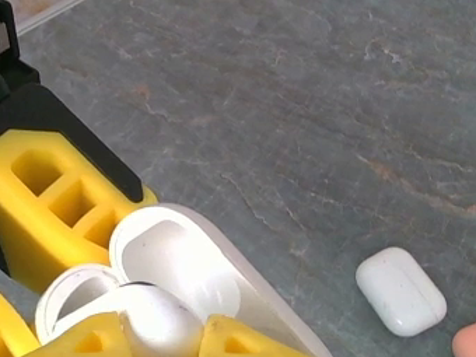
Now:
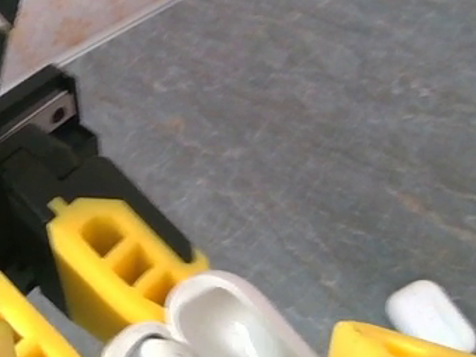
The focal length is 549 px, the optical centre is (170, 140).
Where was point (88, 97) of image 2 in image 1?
[51, 64]
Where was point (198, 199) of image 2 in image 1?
[164, 169]
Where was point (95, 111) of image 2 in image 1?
[59, 79]
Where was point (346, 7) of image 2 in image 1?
out of view
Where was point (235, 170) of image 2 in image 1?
[203, 138]
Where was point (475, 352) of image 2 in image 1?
[444, 318]
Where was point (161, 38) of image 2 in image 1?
[127, 4]
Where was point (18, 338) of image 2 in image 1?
moved
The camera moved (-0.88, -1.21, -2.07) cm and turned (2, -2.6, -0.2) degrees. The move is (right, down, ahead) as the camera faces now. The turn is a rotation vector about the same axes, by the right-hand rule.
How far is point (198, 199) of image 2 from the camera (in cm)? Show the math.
Same point in image 1: (164, 169)
Lens distortion: small
Corrected for the turn = (164, 169) rotated by (-2, 2.6, 0.2) degrees = (189, 188)
Parallax in y = 188 - 199 = -11 px
Pixels from centre = 188 - 140 = 48 px
Depth = (focal length * move down - pixels from centre * move ahead) / parallax = (549 * (-1.21) - 48 * (-2.07)) / (-11) = (-664.29 - (-99.36)) / (-11) = -564.93 / (-11) = 51.4 cm
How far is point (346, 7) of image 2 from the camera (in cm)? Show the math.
Same point in image 1: out of view, so can't triangulate
Depth ≈ 62.1 cm
